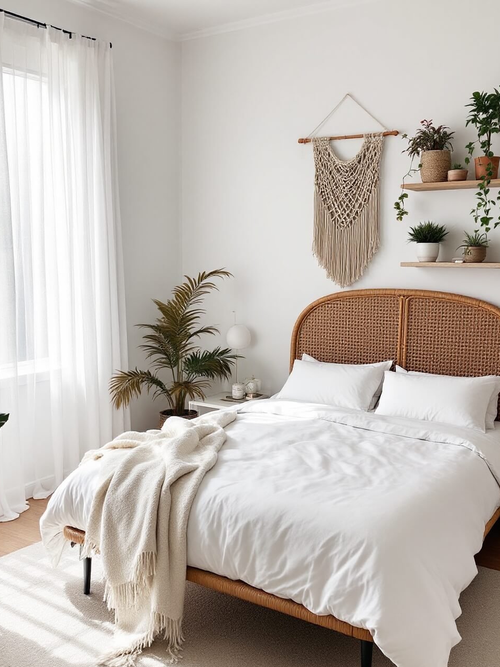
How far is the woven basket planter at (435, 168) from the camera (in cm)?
372.7
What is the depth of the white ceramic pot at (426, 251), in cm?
385.4
